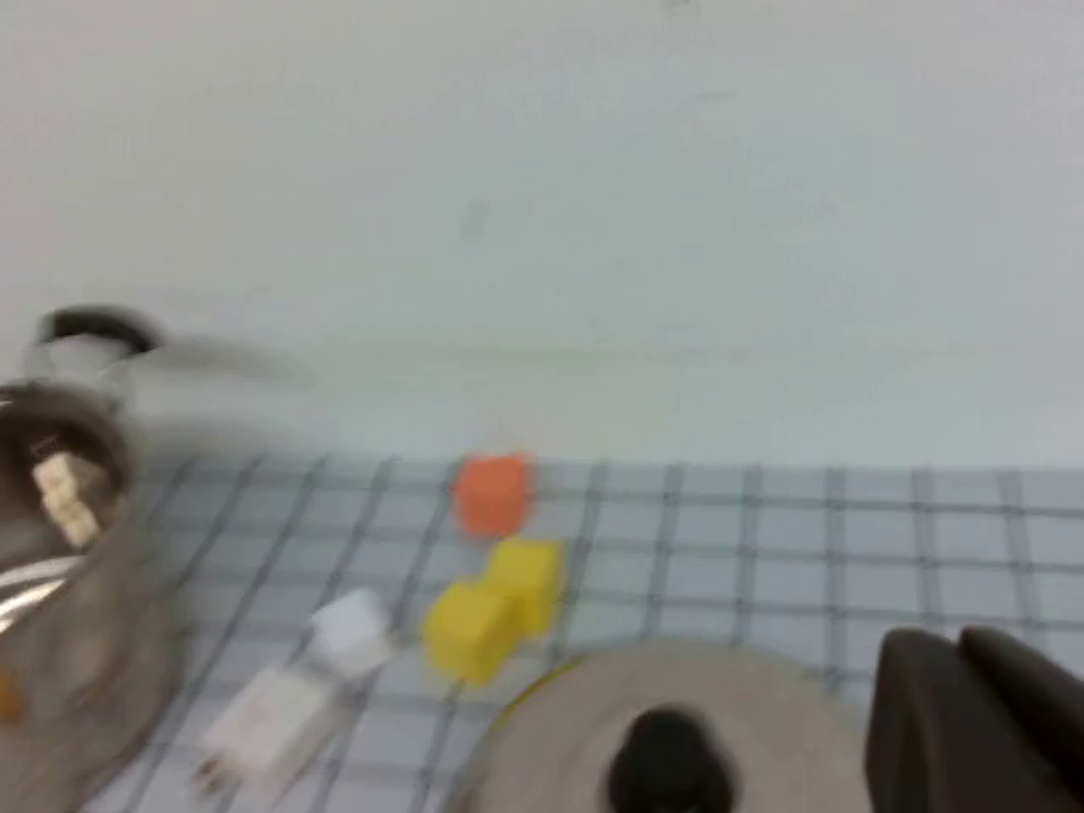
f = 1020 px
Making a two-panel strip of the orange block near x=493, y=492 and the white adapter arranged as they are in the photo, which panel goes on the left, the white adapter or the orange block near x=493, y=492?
The white adapter.
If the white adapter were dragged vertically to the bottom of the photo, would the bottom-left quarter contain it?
Yes.
